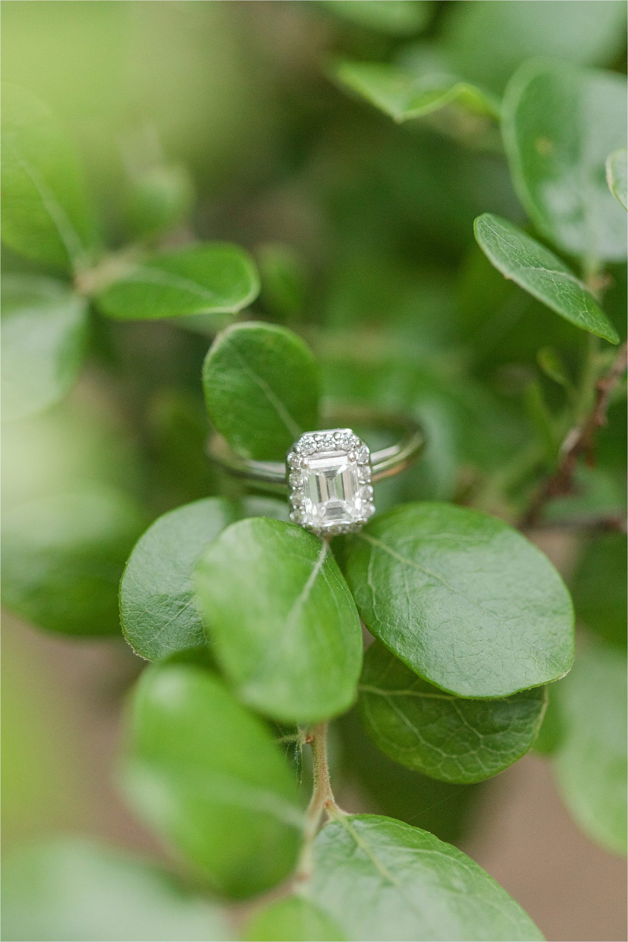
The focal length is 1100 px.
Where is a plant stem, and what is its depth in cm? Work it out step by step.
Position in the image: (316, 800)
Edge pixels: (306, 879), (325, 722)
Size in pixels = √((325 − 306)² + (879 − 722)²) = 158 px
Real size ≈ 1.3 cm
Distance = focal length × real size / size in pixels = 1100 × 1.3 / 158 = 9.1 cm
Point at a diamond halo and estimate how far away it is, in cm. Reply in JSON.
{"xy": [329, 481], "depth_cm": 10.1}
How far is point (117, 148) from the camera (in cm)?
15.2
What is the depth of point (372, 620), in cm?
9.4
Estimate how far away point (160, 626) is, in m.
0.093
